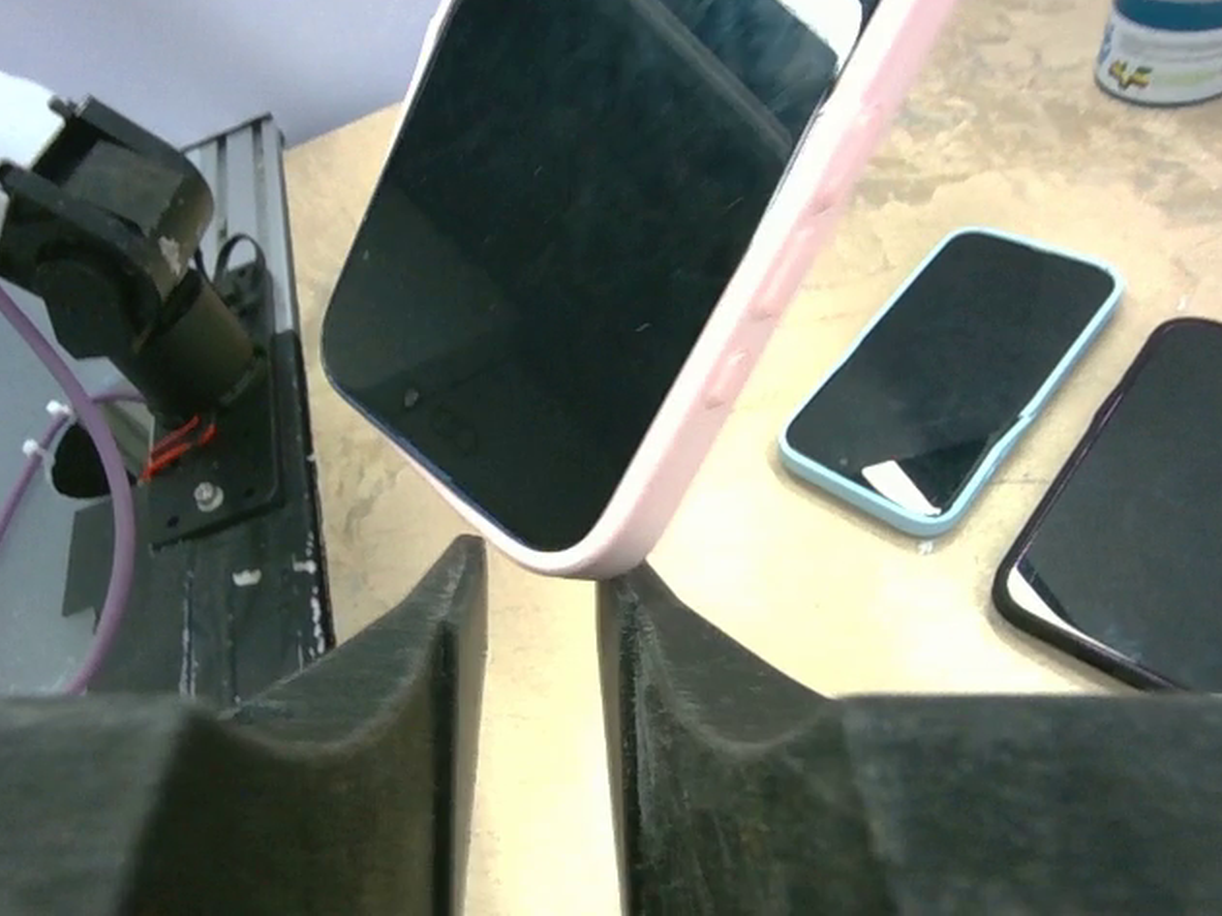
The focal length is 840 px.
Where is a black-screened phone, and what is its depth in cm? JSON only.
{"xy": [564, 239], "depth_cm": 11.1}
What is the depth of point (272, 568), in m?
0.38
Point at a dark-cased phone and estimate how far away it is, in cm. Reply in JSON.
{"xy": [1186, 502], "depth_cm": 27.8}
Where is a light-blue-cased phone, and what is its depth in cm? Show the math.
Pixel: (955, 374)
Edges: (877, 315), (1027, 427)
Span in the image = √((1027 − 877)² + (427 − 315)²) = 187 px
Real span ≈ 7.7 cm
Depth = focal length × real span / span in the image = 840 × 7.7 / 187 = 34.6 cm
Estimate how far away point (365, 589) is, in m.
0.36
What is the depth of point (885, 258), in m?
0.40
